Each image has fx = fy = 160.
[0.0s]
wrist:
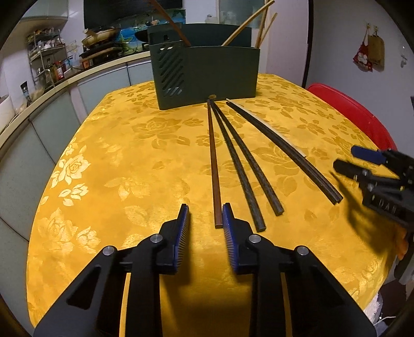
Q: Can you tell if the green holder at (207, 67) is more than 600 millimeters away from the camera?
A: no
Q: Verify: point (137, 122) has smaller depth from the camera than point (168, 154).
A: no
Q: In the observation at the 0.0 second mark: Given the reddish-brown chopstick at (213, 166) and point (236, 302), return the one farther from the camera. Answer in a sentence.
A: The reddish-brown chopstick at (213, 166) is more distant.
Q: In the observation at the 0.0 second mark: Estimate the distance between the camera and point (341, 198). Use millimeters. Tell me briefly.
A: Somewhere near 123 millimeters.
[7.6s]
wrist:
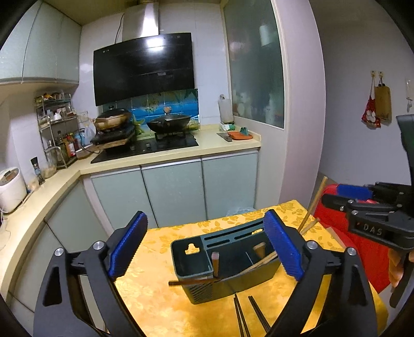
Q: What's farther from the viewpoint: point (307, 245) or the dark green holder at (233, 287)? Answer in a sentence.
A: The dark green holder at (233, 287) is the more distant one.
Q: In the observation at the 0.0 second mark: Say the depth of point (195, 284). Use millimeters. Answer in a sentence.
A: The depth is 89 millimeters.
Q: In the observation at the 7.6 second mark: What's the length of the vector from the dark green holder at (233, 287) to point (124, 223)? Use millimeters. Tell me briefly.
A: approx 996 millimeters
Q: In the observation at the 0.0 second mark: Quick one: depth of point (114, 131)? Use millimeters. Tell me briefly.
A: Close to 235 millimeters.
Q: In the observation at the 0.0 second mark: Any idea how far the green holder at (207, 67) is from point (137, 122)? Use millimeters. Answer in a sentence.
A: I'd say 156 millimeters.
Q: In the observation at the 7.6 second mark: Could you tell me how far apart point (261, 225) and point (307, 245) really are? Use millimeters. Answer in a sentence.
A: I'd say 219 millimeters.
